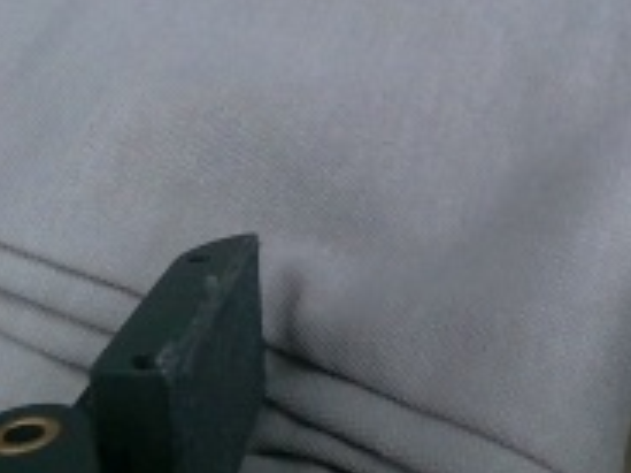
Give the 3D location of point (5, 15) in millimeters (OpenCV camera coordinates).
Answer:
(-49, -35, 125)

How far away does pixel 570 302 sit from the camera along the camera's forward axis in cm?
8.7

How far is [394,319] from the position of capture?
91 mm

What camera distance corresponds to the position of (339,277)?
9.6cm

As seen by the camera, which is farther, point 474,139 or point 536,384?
point 474,139

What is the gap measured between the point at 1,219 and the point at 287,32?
0.162 ft

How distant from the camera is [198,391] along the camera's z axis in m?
0.072

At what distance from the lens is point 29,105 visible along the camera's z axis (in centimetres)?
11.3

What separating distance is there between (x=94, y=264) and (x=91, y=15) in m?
0.046

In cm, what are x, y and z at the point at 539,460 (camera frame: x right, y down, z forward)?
(2.5, 2.5, 8.0)

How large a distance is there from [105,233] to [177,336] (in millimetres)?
36

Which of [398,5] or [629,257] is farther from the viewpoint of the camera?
[398,5]

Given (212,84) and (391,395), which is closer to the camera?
(391,395)

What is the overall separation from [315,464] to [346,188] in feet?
0.119

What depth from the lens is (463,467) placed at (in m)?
0.081

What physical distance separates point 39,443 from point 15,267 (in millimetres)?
41

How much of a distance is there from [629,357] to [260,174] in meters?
0.053

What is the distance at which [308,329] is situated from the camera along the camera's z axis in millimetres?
93

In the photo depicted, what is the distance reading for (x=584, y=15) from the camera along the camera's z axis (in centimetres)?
11.3

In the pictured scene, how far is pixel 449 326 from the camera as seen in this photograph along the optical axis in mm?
88

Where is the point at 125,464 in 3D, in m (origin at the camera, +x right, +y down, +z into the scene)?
(-0.016, 0.020, 0.067)
